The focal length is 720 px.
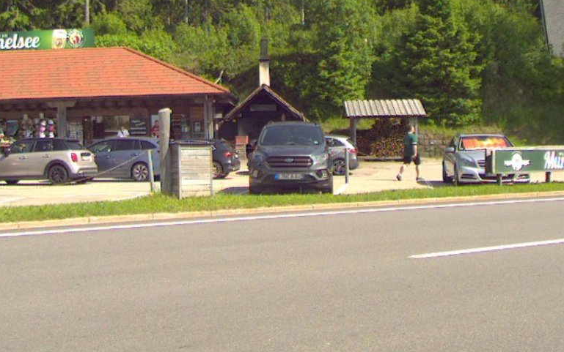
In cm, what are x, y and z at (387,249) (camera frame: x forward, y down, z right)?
(825, 77, 114)

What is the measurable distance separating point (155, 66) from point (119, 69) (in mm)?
1756

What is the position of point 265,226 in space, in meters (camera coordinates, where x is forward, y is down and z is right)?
(9.65, 0.64, -0.24)

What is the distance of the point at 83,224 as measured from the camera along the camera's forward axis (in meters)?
9.31

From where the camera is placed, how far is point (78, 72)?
3447 centimetres

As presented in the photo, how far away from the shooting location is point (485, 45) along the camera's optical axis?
40031mm

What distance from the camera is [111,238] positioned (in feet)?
27.7

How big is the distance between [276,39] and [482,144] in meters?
30.8

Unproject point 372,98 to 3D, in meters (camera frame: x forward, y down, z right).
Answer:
(36.33, -3.73, 4.39)

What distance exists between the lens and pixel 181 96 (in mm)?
34680

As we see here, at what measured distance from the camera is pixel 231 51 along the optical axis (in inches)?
1799

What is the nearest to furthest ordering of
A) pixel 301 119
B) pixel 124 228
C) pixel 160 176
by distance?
pixel 124 228, pixel 160 176, pixel 301 119

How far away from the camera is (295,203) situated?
12.1 metres

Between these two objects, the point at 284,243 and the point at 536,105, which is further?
the point at 536,105

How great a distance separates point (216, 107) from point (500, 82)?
50.8 ft

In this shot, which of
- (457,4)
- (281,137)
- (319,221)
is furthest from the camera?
(457,4)

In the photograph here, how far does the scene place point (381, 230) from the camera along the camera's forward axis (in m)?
9.60

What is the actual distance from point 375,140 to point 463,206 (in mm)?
23339

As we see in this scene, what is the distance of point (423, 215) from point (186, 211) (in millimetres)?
3542

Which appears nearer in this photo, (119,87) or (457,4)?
(119,87)

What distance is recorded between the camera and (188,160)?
1195cm

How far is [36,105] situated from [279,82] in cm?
1408

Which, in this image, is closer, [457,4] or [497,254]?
[497,254]
